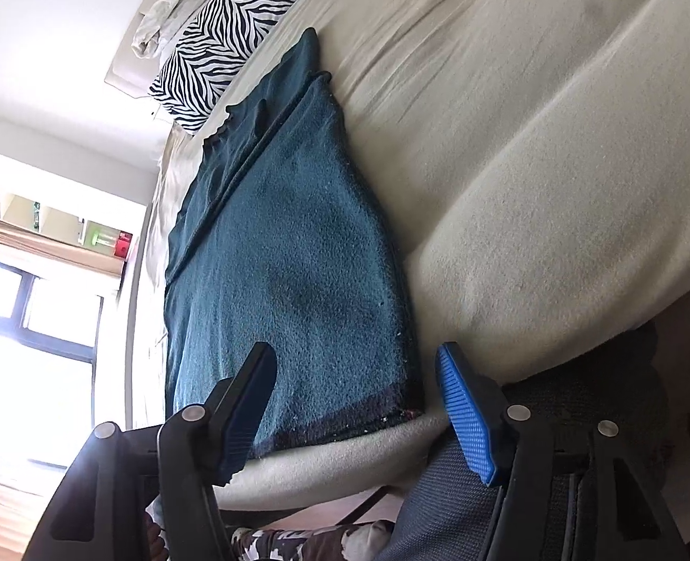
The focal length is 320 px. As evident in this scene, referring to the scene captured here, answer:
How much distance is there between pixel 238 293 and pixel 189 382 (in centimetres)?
14.1

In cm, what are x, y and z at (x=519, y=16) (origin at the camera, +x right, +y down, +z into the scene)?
(10.9, -16.7, 13.5)

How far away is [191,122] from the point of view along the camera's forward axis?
0.858 m

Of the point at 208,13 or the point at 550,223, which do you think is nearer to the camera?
the point at 550,223

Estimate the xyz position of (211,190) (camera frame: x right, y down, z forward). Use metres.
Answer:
(-0.198, -0.131, 0.443)

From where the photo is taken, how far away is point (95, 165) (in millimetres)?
1787

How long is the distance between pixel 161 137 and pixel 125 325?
1280mm

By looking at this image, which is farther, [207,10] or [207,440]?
[207,10]

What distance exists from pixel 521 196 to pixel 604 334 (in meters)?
0.065

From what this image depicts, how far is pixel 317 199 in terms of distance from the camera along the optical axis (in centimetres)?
23.1

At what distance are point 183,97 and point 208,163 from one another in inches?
20.35

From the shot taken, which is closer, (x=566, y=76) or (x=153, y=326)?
(x=566, y=76)

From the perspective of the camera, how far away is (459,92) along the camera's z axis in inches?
6.57

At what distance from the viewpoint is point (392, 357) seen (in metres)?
0.141

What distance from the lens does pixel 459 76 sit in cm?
16.9

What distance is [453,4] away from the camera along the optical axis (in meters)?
0.186

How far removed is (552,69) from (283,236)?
21.7 centimetres

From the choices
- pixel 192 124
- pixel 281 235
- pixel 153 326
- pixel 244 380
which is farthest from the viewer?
pixel 192 124

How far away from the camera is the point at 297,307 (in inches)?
8.30

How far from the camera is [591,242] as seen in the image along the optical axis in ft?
0.303

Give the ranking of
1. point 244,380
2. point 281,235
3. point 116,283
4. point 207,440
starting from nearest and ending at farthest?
point 207,440, point 244,380, point 281,235, point 116,283

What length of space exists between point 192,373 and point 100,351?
2574 millimetres

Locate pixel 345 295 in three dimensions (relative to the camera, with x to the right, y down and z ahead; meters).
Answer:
(0.000, 0.008, 0.181)
